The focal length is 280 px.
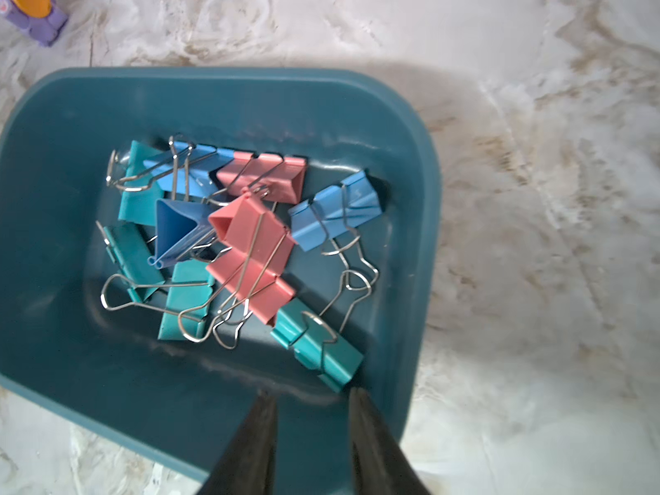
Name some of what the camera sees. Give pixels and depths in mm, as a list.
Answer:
- small purple-and-orange toy (30, 17): 217 mm

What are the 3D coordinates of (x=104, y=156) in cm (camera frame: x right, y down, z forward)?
(-17.1, -6.4, 19.9)

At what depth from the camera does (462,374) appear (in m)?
0.155

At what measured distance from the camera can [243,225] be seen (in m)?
0.139

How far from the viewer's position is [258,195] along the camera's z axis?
165 mm

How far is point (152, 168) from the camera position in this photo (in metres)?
0.175

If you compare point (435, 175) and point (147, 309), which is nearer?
point (435, 175)

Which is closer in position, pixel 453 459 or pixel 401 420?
pixel 401 420

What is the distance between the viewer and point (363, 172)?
166mm

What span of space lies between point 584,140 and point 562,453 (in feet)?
0.485

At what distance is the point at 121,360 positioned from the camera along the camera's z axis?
170mm

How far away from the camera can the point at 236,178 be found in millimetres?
163

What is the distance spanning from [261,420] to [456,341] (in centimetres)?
11.9

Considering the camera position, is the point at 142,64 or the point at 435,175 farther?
the point at 142,64

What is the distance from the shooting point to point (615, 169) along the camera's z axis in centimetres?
14.8

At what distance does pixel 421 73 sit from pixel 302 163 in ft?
0.289

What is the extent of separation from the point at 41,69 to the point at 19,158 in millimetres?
152

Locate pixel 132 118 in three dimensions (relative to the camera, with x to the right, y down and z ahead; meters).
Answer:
(-0.132, -0.080, 0.176)
